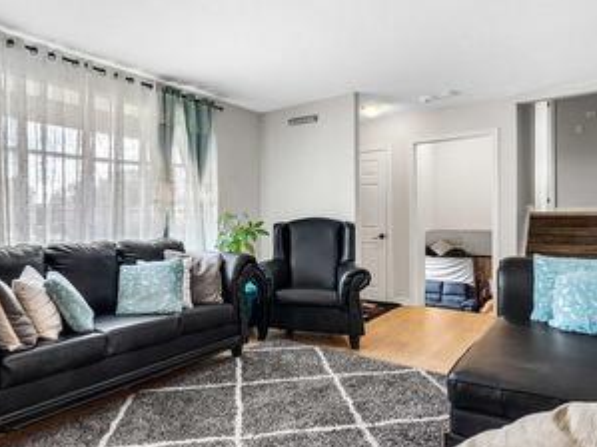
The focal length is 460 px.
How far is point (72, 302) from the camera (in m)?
2.625
